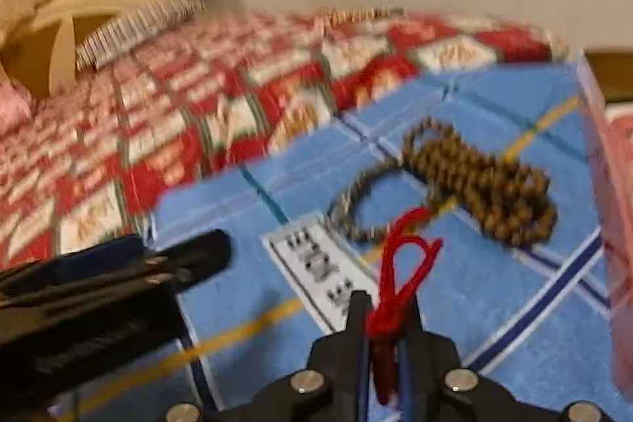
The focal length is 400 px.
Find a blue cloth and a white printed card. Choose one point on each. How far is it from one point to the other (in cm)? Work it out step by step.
Blue cloth: at (519, 312), depth ~ 15.5 cm
White printed card: at (316, 266), depth ~ 20.2 cm
Difference in the image plane ~ 9.0 cm
Depth difference = 20.2 - 15.5 = 4.7 cm
Total distance = sqrt(difference in the image plane**2 + depth difference**2) = sqrt(9.0**2 + 4.7**2) = 10.2 cm
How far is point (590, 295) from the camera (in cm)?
15.0
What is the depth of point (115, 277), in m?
0.10
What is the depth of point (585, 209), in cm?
18.6
